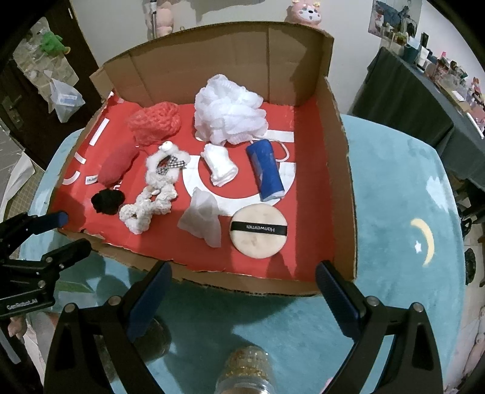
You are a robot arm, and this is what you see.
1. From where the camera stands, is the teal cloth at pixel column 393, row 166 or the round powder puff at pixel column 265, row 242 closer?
The round powder puff.
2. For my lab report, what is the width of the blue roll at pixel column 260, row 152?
2.5 centimetres.
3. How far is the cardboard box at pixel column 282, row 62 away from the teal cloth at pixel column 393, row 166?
21.7 centimetres.
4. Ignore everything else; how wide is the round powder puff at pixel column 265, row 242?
5.2 centimetres.
